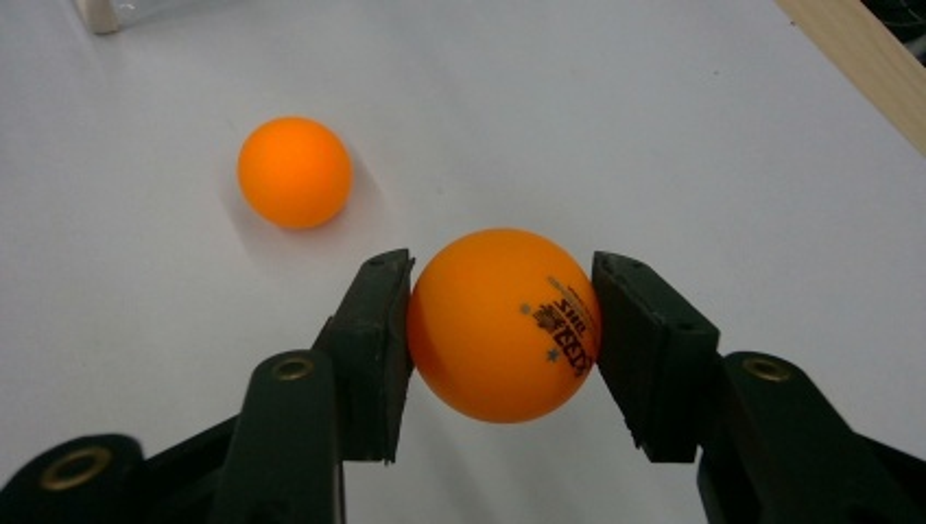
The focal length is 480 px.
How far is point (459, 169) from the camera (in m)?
0.205
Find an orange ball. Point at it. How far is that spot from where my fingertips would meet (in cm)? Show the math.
Where the fingertips would meet: pixel (499, 289), depth ≈ 11.2 cm
Orange ball: pixel (293, 158), depth ≈ 15.6 cm
Ahead = object depth - fingertip depth = 15.6 - 11.2 = 4.4 cm
Right of the fingertips ≈ -6.4 cm
Down from the fingertips ≈ -4.1 cm
Distance = sqrt(ahead^2 + right^2 + down^2) = sqrt(4.4^2 + (-6.4)^2 + (-4.1)^2) = 8.8 cm
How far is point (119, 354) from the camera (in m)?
0.162
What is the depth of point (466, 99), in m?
0.218
